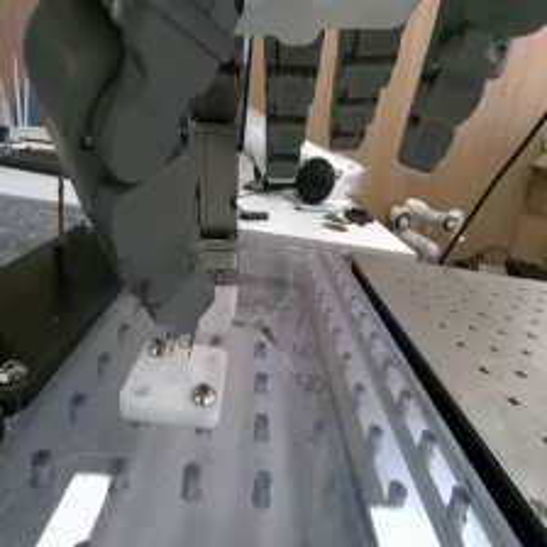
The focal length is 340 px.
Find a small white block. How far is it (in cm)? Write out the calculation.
Pixel: (172, 404)
Opposite edges: (127, 377), (224, 390)
Size in the image = √((224 − 127)² + (390 − 377)²) = 98 px
True size ≈ 4.0 cm
Distance = focal length × true size / size in the image = 340 × 4.0 / 98 = 13.9 cm
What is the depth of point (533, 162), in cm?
263.2
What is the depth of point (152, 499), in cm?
10.4
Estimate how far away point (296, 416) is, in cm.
14.5
